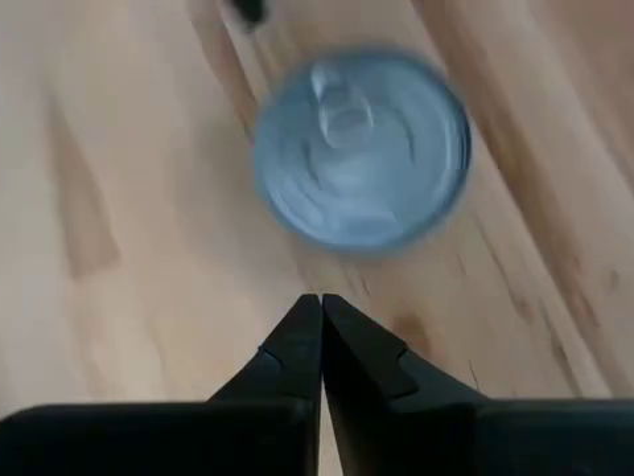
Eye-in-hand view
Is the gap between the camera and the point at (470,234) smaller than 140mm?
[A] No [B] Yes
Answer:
[A] No
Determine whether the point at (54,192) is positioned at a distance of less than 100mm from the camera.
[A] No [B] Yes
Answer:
[A] No
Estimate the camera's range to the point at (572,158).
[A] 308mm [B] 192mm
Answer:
[B] 192mm
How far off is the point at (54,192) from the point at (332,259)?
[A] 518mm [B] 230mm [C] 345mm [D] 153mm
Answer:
[D] 153mm
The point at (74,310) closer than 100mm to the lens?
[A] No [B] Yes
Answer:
[A] No
